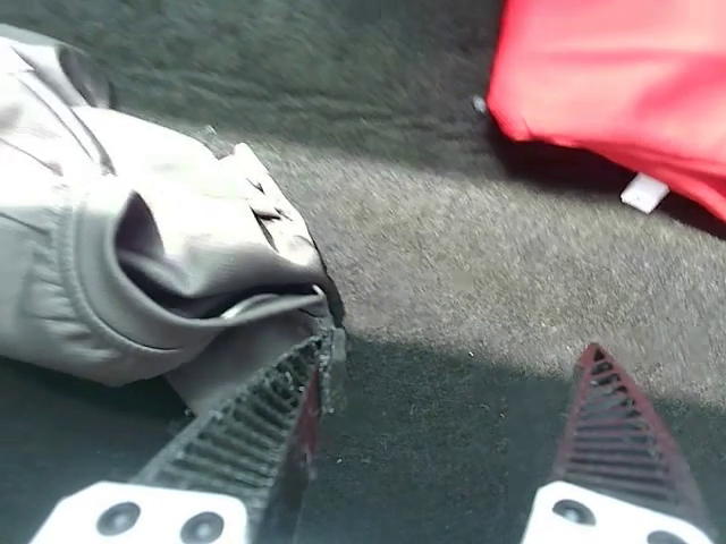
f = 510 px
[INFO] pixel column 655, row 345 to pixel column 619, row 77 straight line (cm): 12.5
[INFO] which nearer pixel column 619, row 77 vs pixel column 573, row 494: pixel column 573, row 494
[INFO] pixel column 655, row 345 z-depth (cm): 24.4
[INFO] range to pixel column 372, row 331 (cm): 23.8
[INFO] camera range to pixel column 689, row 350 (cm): 24.5
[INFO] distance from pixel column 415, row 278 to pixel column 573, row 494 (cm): 16.3
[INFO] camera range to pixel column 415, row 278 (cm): 23.8
